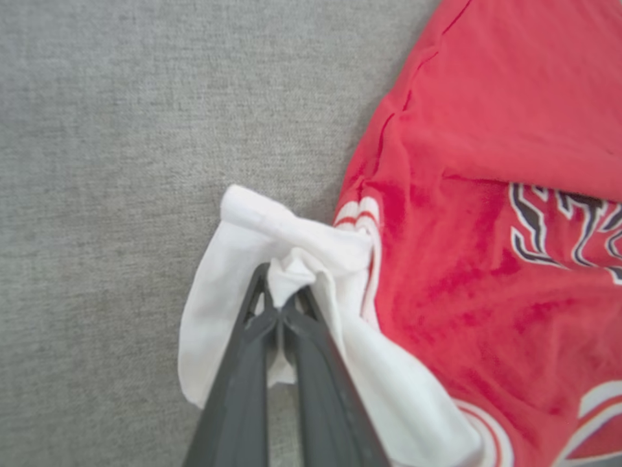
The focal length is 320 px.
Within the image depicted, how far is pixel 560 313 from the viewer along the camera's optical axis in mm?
162

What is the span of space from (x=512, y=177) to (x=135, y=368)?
0.585ft

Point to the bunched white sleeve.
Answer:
(229, 285)

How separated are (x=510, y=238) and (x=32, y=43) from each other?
218mm

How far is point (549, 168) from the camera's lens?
0.165 m

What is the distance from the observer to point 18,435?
87 millimetres

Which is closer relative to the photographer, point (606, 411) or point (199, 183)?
point (199, 183)

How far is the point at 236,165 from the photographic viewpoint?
0.116 m

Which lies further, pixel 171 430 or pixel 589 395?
pixel 589 395

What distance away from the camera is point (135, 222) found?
10.3 centimetres

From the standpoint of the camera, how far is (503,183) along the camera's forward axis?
15.9 centimetres

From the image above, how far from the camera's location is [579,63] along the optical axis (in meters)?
0.191

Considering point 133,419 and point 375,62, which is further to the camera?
point 375,62

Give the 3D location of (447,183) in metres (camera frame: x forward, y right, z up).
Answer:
(0.147, 0.061, 0.023)

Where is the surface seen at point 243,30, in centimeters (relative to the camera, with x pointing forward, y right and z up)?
(12.6, -2.8, 8.4)

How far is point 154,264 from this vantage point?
10.3 cm

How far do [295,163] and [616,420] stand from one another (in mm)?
202

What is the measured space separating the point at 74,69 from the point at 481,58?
18.6 centimetres
